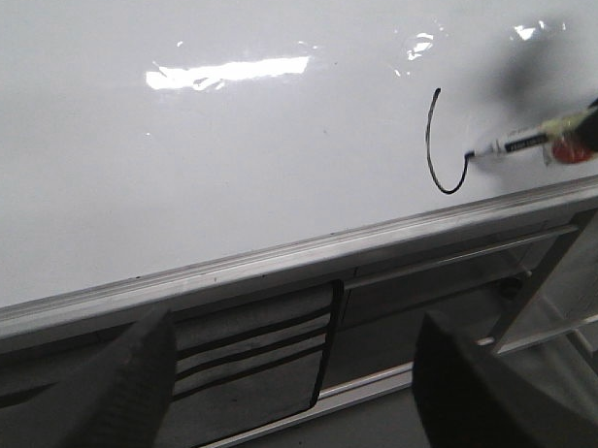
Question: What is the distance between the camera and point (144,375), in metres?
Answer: 0.091 m

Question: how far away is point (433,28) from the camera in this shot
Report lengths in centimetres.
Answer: 33.4 cm

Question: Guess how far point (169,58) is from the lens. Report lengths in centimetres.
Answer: 28.6 cm

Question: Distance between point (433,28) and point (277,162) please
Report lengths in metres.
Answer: 0.146 m

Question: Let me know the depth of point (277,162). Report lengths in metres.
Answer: 0.322 m

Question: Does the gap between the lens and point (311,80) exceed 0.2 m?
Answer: Yes

